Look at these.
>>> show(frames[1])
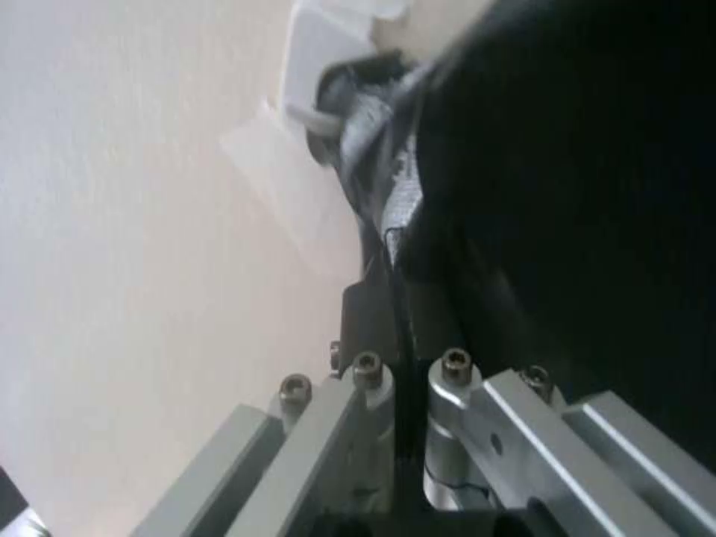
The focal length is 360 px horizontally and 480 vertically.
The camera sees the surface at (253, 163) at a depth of 238 mm.
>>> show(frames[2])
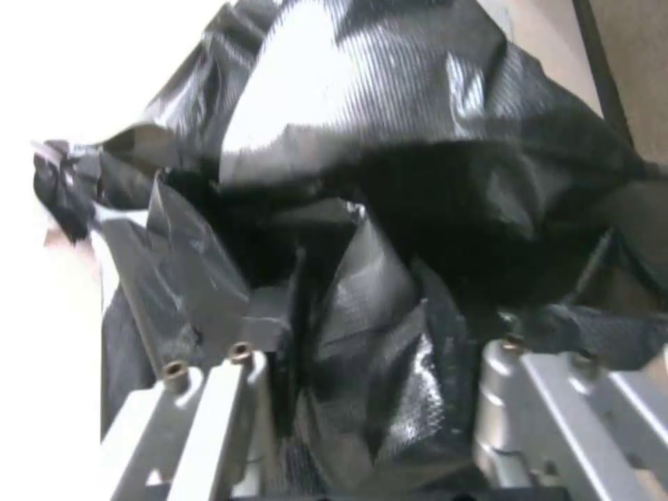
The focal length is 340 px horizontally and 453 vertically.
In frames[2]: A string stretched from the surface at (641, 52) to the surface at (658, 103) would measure 97 mm.
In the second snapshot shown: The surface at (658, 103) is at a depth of 609 mm.
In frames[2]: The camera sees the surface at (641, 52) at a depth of 650 mm.
